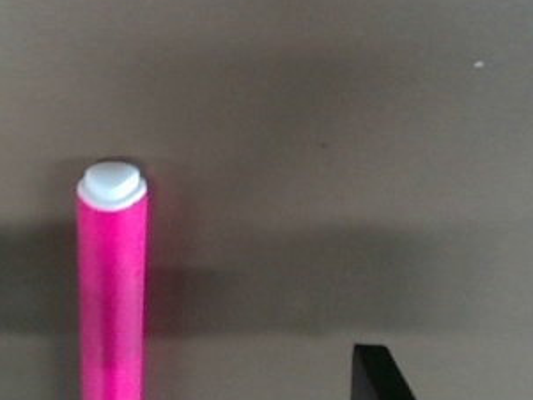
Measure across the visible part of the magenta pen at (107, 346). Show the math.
Actual span ≈ 1.6 cm
Edges: (80, 346), (144, 346)
Apparent span = 144 − 80 = 64 px
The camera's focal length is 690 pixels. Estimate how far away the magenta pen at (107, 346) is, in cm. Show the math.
Distance from the camera = focal length × actual span / apparent span = 690 × 1.6 / 64 = 17.2 cm
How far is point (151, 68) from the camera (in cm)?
15.3
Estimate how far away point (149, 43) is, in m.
0.15
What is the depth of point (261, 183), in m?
0.17
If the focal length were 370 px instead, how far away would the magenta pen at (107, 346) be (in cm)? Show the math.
Distance from the camera = focal length × actual span / apparent span = 370 × 1.6 / 64 = 9.2 cm
